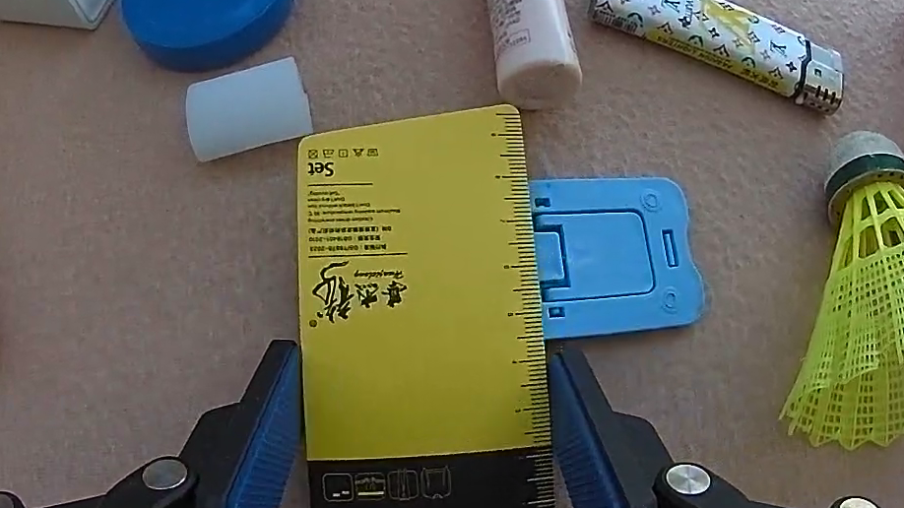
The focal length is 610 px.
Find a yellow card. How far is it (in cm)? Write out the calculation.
Pixel: (424, 278)
Endpoints: (300, 345), (541, 331)
Apparent size = √((541 - 300)² + (345 - 331)²) = 241 px
Actual size ≈ 4.9 cm
Depth = focal length · actual size / apparent size = 610 · 4.9 / 241 = 12.4 cm
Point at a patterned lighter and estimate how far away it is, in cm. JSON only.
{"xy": [715, 36], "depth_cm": 15.1}
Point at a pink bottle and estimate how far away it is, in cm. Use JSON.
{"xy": [523, 2], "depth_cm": 14.0}
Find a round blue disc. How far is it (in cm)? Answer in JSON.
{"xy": [210, 7], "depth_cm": 14.6}
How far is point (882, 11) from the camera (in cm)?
17.5
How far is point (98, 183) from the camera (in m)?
0.14
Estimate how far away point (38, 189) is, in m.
0.14
